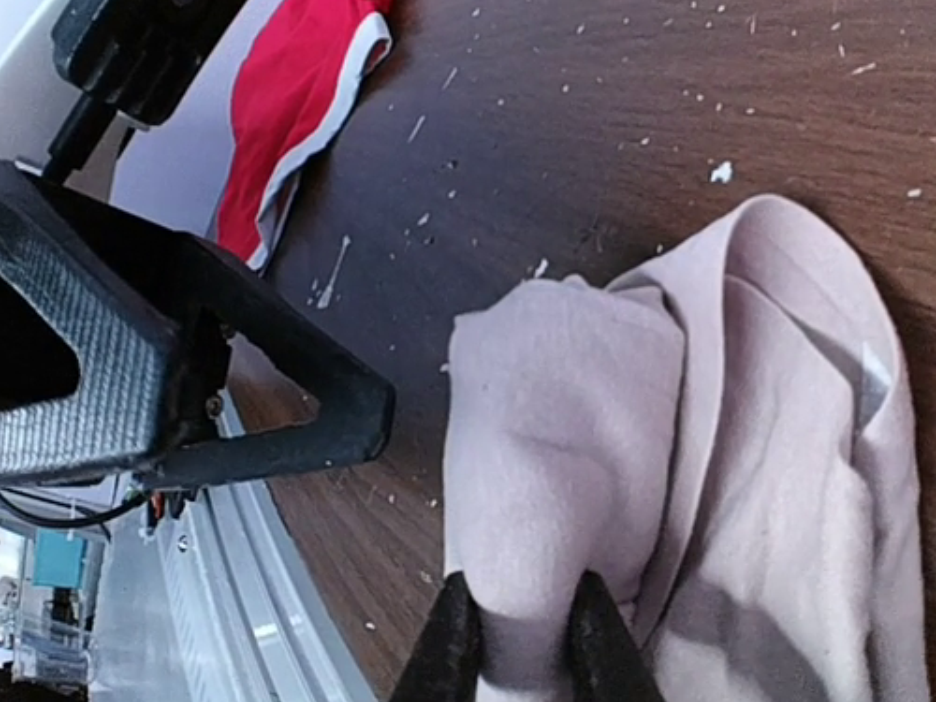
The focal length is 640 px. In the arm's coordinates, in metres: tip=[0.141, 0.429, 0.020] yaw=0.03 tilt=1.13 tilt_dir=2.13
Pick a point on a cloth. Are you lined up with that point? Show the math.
Cloth: pixel (686, 431)
Spot straight below the gripper: (528, 601)
Offset right in the image ≈ 0.025 m
Offset up in the image ≈ 0.025 m
Image right, in the arm's axes = (cos(yaw), sin(yaw)) = (cos(0.03), sin(0.03)) = (1.000, 0.030)
Image up, in the arm's axes = (-sin(yaw), cos(yaw)) = (-0.030, 1.000)
Move = offset right × image right + offset up × image up = 0.025 × (1.000, 0.030) + 0.025 × (-0.030, 1.000) = (0.024, 0.026) m
Target = tip + move = (0.141, 0.429) + (0.024, 0.026) = (0.165, 0.455) m
Length of the move = √(0.024² + 0.026²) = 0.035 m
Lined up (within 0.02 m)? 0.035 ≥ 0.02, so no
